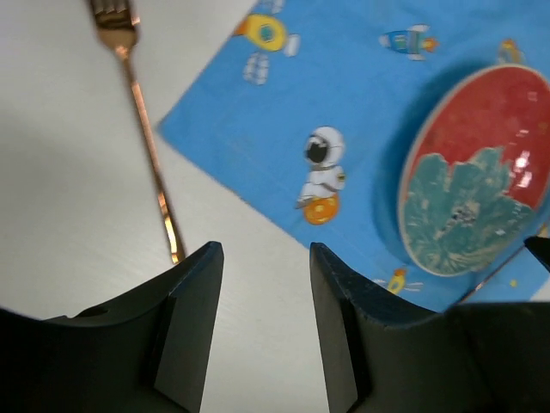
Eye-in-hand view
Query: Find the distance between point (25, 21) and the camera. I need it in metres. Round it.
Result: Somewhere near 0.18 m.
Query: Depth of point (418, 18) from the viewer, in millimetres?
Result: Point (418, 18) sits about 270 mm away.
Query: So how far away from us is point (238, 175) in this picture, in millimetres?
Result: Depth: 259 mm.
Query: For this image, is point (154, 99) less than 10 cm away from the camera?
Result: no
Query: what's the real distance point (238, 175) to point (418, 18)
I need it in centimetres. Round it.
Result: Roughly 19 cm in a straight line.
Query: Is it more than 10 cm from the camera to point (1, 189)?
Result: yes
